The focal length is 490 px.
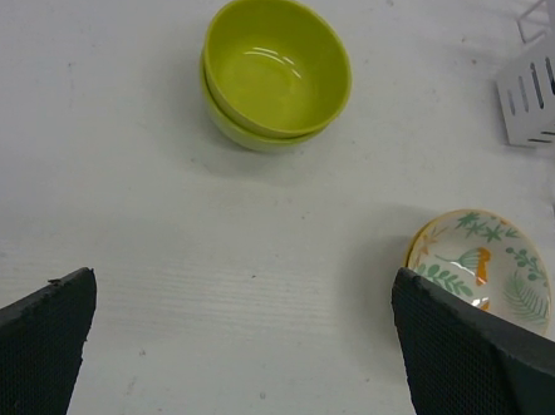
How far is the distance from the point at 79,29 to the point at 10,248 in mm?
189

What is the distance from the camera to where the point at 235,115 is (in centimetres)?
34.2

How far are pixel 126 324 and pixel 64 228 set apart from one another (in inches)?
3.24

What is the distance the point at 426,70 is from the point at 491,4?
14.2 centimetres

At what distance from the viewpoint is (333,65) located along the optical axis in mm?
385

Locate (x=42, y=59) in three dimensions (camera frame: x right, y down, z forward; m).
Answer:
(-0.186, -0.117, 0.383)

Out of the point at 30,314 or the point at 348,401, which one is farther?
the point at 348,401

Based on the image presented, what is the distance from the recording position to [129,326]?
0.34 metres

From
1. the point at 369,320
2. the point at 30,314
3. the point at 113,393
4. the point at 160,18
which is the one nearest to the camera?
the point at 30,314

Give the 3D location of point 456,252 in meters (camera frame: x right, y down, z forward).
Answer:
(0.148, 0.038, 0.407)

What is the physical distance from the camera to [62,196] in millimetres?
355

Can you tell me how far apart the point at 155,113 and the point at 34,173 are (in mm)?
104

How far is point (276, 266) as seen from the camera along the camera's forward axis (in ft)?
1.27

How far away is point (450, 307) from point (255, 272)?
0.920 feet

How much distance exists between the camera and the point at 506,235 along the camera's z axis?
0.39 meters

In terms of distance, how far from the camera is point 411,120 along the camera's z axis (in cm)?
47.3

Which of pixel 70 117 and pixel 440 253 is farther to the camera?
pixel 440 253

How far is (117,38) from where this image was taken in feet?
1.34

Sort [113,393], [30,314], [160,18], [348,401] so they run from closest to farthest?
[30,314], [113,393], [348,401], [160,18]

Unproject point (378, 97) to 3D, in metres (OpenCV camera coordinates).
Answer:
(0.096, -0.105, 0.470)

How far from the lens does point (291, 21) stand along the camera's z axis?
385 millimetres

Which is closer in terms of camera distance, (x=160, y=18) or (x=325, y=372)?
(x=325, y=372)

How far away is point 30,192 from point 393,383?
31.3 centimetres
